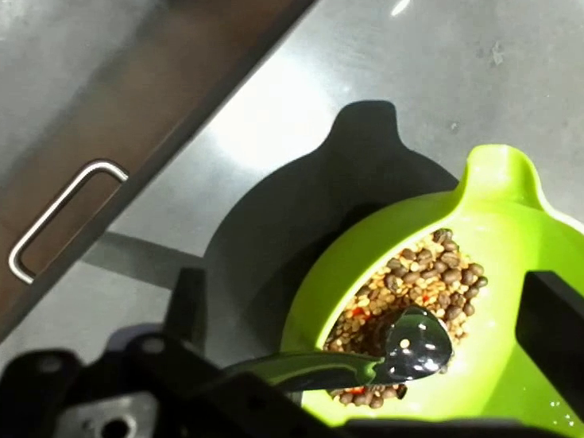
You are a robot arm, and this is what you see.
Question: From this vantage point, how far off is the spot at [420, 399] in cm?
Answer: 39.1 centimeters.

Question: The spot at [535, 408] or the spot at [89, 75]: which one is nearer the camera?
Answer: The spot at [535, 408].

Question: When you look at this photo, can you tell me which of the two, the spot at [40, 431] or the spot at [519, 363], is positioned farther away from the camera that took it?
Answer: The spot at [519, 363].

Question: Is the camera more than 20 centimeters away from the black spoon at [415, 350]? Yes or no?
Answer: Yes.

